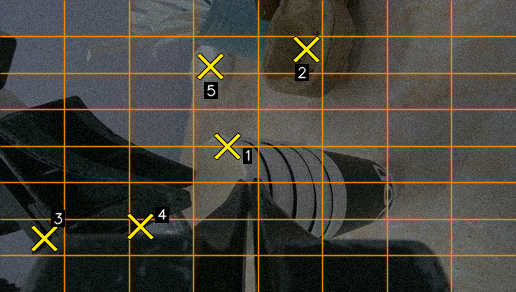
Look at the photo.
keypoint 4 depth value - 7.5 inches.
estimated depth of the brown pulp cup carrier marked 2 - 13.2 inches.
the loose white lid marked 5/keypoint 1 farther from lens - The loose white lid marked 5.
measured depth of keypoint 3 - 6.7 inches.
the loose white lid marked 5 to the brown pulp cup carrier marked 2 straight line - 10.7 inches.
